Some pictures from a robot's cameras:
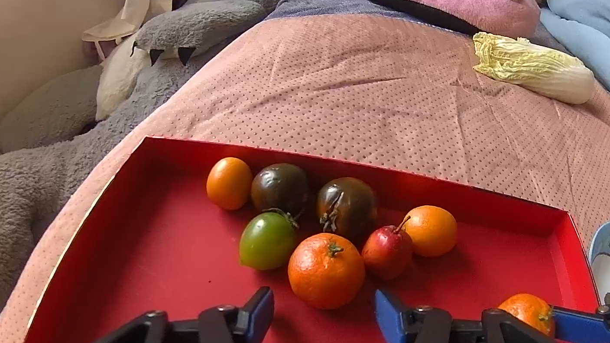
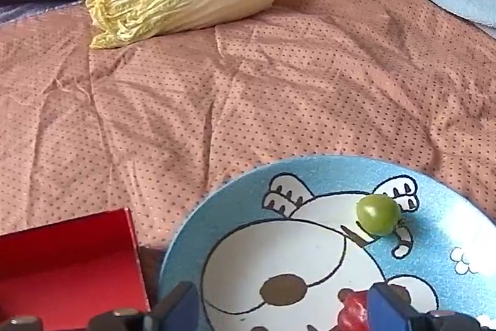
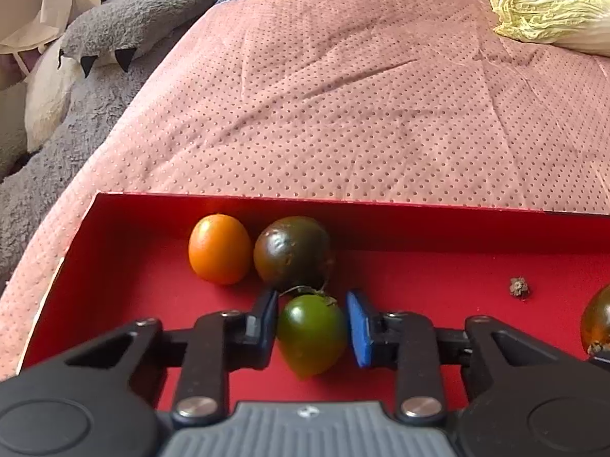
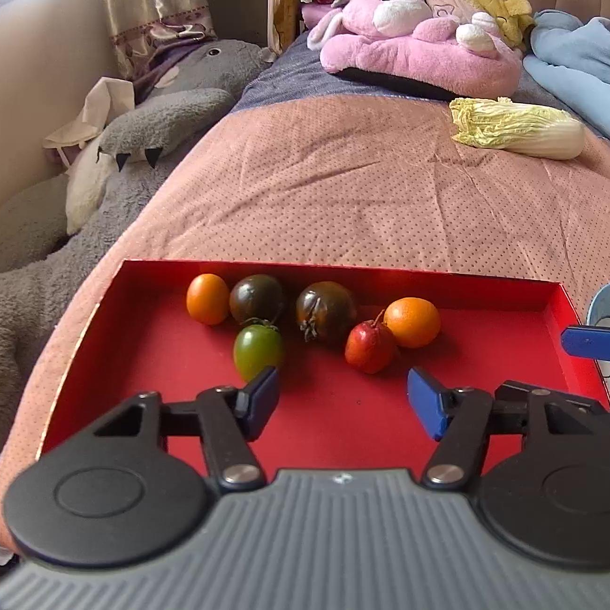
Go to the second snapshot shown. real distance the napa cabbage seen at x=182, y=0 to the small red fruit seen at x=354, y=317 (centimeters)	37
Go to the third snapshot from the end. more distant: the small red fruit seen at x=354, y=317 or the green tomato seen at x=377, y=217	green tomato
